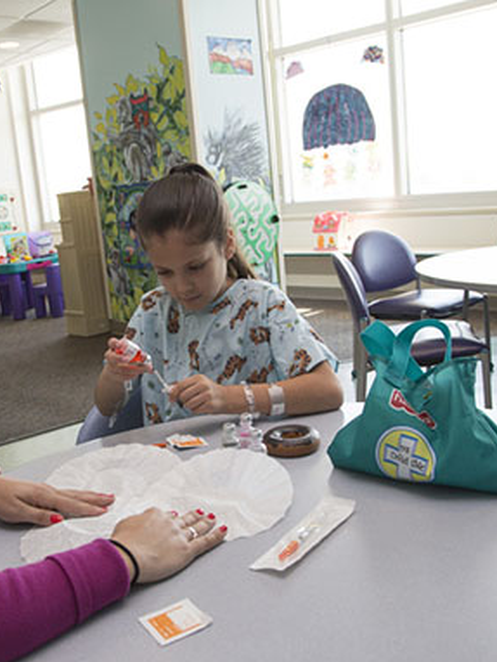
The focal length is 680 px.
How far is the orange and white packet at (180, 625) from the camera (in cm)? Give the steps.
Edges: (148, 634), (203, 611)
Physical size: about 6.3 cm
Size in pixels = sqrt((203 - 148)^2 + (634 - 611)^2) = 60 px
Depth = focal length * physical size / size in pixels = 680 * 6.3 / 60 = 71.4 cm
